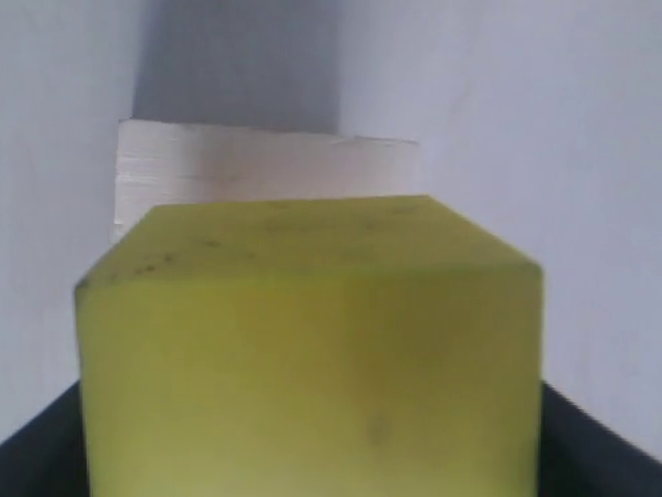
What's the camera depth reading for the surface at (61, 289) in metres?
0.238 m.
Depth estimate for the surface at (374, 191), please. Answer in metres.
0.183 m.
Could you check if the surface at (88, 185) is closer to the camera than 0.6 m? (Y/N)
Y.
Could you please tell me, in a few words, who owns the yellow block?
Can't tell from the photo.
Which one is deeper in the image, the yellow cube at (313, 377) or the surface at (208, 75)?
The surface at (208, 75).
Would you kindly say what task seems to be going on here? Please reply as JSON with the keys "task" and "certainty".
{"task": "handling blocks, perhaps picking up or stacking the yellow one", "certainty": "moderate"}
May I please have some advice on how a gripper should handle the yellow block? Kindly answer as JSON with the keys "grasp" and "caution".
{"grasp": "close evenly on two opposite flat sides", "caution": "keep it level and avoid knocking the pale piece behind it"}
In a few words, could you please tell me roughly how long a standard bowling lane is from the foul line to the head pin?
About 18 metres (60 feet).
